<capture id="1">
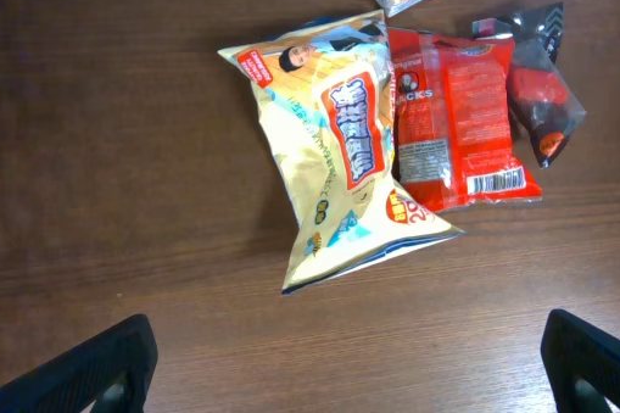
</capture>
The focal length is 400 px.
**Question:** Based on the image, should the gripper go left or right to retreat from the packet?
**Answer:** left

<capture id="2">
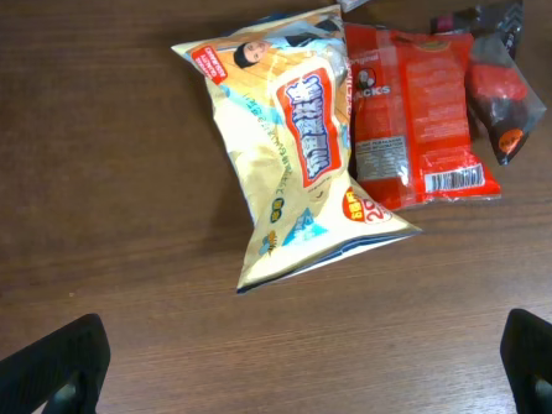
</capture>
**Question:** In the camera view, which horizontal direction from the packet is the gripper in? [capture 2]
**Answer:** left

